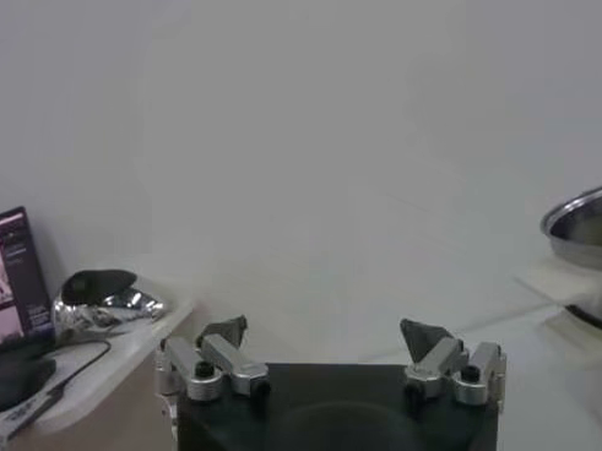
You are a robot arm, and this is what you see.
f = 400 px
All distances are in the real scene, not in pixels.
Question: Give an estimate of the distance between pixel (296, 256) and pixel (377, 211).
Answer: 0.161 m

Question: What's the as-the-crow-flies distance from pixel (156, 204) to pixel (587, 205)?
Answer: 0.649 m

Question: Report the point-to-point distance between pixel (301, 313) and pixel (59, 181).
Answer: 0.500 m

